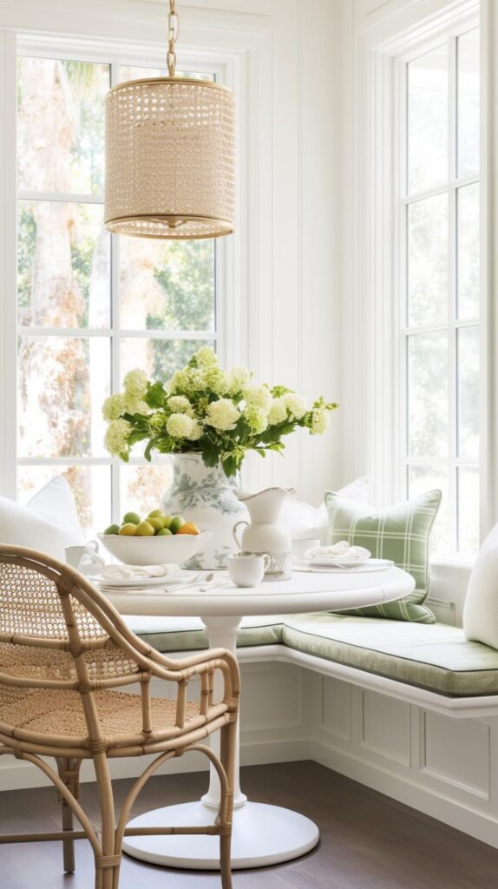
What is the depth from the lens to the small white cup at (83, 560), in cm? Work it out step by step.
Edge pixels: (65, 559), (105, 559)
Physical span across the view ~ 9.9 cm
Span in the image = 105 - 65 = 40 px
Focal length ~ 1100 px
Depth = focal length * physical span / span in the image = 1100 * 9.9 / 40 = 272.2 cm
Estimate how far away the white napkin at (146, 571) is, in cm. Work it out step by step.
Edge pixels: (101, 572), (181, 573)
Physical span across the view ~ 18.4 cm
Span in the image = sqrt((181 - 101)**2 + (573 - 572)**2) = 80 px
Depth = focal length * physical span / span in the image = 1100 * 18.4 / 80 = 253.0 cm
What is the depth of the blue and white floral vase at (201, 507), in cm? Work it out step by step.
Edge pixels: (184, 454), (226, 568)
Physical span across the view ~ 32.2 cm
Span in the image = sqrt((226 - 184)**2 + (568 - 454)**2) = 121 px
Depth = focal length * physical span / span in the image = 1100 * 32.2 / 121 = 292.7 cm
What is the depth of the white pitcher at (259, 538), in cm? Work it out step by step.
Edge pixels: (270, 487), (268, 578)
Physical span across the view ~ 22.5 cm
Span in the image = sqrt((270 - 268)**2 + (578 - 487)**2) = 91 px
Depth = focal length * physical span / span in the image = 1100 * 22.5 / 91 = 272.0 cm
